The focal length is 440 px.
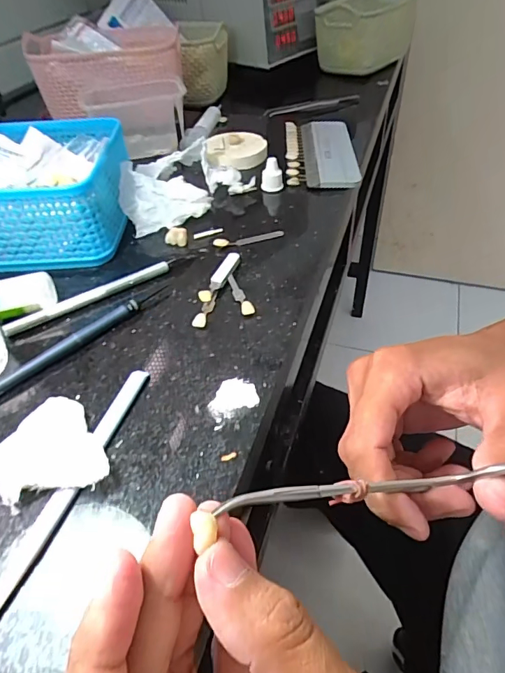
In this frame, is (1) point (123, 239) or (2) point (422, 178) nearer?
(1) point (123, 239)

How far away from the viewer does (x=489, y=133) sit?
114.0 centimetres

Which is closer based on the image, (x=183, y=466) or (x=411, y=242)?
(x=183, y=466)

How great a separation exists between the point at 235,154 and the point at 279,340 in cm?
25.3

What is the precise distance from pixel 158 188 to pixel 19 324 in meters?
0.158

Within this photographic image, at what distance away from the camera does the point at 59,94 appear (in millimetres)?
513

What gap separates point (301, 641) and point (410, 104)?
1.152m

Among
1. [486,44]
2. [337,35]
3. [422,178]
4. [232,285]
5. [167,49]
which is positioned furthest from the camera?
[422,178]

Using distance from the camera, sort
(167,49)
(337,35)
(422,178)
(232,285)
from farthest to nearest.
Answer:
(422,178), (337,35), (167,49), (232,285)

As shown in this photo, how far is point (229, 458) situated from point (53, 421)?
0.090 metres

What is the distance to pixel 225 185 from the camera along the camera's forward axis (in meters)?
0.402

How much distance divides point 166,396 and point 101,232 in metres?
0.149

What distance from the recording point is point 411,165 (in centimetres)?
118.9

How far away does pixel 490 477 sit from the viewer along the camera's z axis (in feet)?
0.506

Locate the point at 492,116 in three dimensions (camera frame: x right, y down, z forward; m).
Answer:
(0.594, -0.542, 1.109)

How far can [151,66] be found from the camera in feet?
1.606

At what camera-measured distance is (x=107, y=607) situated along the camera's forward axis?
0.331 feet

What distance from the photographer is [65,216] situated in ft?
1.012

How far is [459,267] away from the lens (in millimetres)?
1430

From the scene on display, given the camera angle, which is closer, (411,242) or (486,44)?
(486,44)

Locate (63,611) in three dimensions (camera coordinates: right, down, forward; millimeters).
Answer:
(-74, 108, 172)

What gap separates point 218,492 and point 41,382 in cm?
12.7

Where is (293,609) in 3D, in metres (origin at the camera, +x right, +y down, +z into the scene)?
(0.010, 0.069, 0.111)
